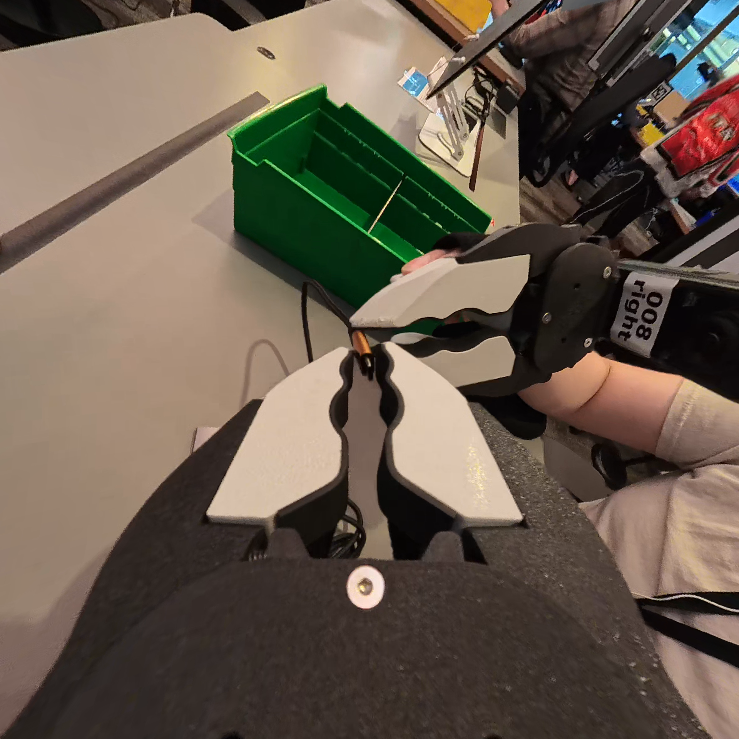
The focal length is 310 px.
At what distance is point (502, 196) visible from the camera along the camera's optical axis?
2.873 ft

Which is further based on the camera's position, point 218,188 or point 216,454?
point 218,188

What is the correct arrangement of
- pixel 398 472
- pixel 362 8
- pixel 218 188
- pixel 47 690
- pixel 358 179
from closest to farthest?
pixel 47 690, pixel 398 472, pixel 218 188, pixel 358 179, pixel 362 8

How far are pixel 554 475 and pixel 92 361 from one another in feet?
2.246

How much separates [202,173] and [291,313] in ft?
0.678

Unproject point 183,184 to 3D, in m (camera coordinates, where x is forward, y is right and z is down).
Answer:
(0.347, -0.209, -0.207)

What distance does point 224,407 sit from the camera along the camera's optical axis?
26.4 centimetres

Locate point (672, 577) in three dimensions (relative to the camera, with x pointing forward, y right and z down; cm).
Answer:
(28.9, 28.2, 19.4)

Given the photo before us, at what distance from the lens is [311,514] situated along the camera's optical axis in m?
0.067

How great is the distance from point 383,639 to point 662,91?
5.908 metres

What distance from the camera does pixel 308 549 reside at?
9.49 inches

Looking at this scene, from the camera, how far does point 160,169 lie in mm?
342

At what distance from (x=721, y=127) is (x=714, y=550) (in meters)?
1.967

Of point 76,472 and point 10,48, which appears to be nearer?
point 76,472

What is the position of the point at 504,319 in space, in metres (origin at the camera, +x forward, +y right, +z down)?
(0.181, 0.079, -0.029)

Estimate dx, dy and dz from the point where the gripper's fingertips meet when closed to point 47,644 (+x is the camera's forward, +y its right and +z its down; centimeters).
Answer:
(2.5, -17.4, 15.8)

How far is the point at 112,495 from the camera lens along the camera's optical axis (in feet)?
0.682

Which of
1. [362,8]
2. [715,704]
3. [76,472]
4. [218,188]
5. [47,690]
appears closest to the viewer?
[47,690]

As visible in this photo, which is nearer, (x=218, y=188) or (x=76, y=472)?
(x=76, y=472)

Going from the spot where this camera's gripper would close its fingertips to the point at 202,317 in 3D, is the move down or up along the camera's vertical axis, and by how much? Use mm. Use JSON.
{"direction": "up", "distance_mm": 40}

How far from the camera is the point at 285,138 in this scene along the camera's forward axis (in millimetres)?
359

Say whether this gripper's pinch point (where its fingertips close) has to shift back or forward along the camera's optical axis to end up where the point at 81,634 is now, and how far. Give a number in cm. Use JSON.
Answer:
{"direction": "back", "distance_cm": 9.7}

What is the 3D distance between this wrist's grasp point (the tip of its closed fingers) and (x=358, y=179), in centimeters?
40.7

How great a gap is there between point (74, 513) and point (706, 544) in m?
0.508

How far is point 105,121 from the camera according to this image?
0.336m

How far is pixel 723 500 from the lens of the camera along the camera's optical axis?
0.973 feet

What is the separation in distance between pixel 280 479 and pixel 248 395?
226mm
